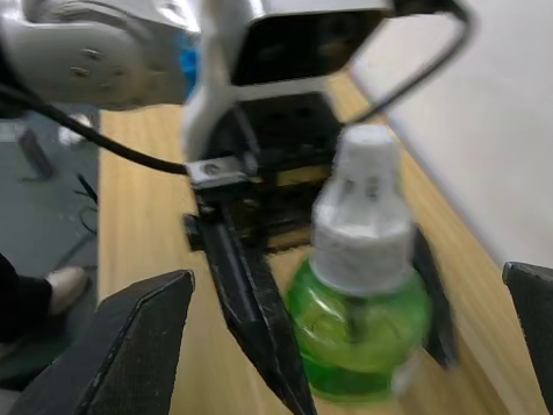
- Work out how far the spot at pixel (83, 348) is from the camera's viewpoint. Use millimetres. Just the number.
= 70
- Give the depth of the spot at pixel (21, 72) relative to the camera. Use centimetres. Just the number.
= 21.5
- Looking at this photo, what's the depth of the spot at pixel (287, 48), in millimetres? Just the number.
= 134
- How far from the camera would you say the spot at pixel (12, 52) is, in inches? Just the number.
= 8.2
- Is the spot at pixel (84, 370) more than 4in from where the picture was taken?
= no
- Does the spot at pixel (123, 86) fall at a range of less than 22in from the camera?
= yes
